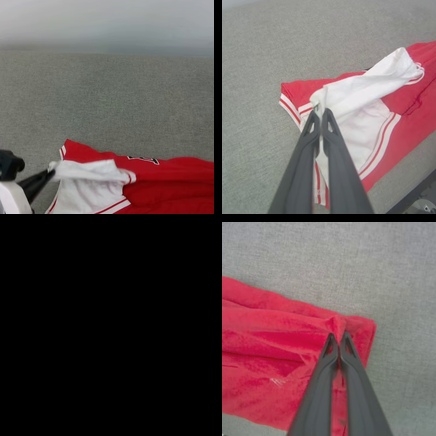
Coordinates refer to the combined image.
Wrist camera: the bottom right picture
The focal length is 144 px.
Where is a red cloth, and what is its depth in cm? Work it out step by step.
Location: (222, 340)
Opposite edges: (228, 414), (265, 290)
Apparent size = √((265 - 228)² + (414 - 290)²) = 129 px
Real size ≈ 14.3 cm
Depth = focal length × real size / apparent size = 144 × 14.3 / 129 = 16.0 cm
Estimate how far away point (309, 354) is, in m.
0.14
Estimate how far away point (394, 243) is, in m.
0.16
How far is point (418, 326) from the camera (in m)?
0.15
